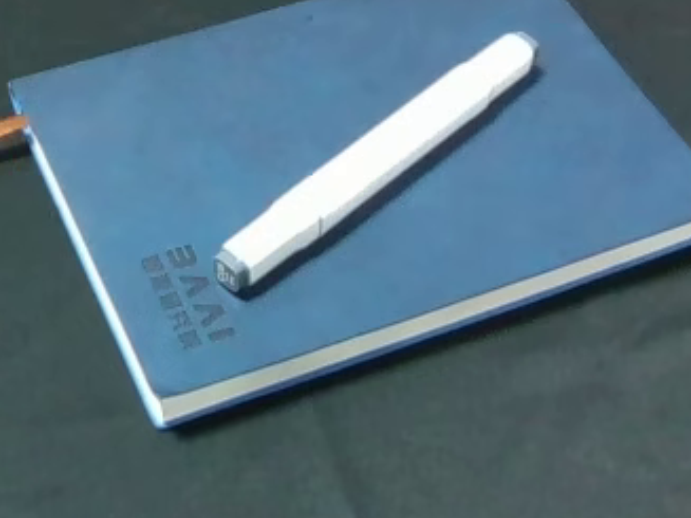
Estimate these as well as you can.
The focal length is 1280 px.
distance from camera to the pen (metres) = 0.423
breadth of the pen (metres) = 0.018
